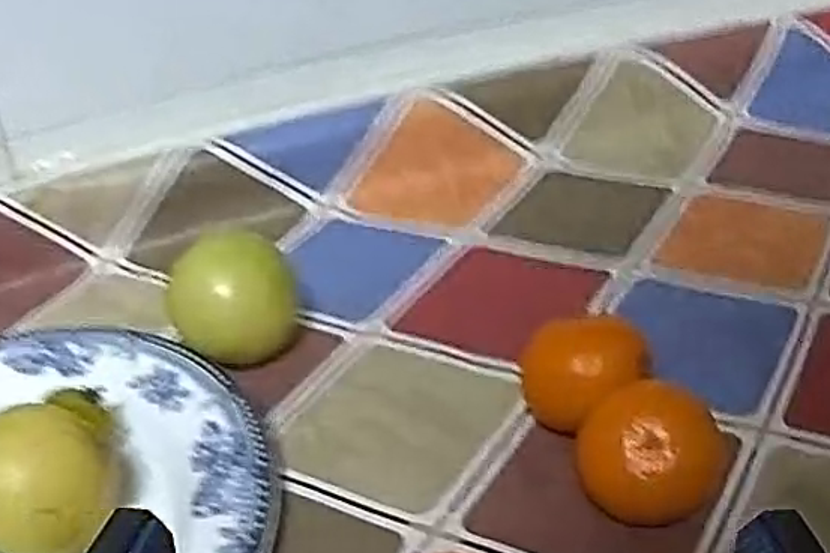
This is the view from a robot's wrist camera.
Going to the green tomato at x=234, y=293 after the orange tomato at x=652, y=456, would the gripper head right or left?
left
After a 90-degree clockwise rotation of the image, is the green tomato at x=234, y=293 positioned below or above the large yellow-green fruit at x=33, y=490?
below
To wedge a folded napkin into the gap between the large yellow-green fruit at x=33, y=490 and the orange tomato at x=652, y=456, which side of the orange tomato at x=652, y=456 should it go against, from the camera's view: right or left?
left
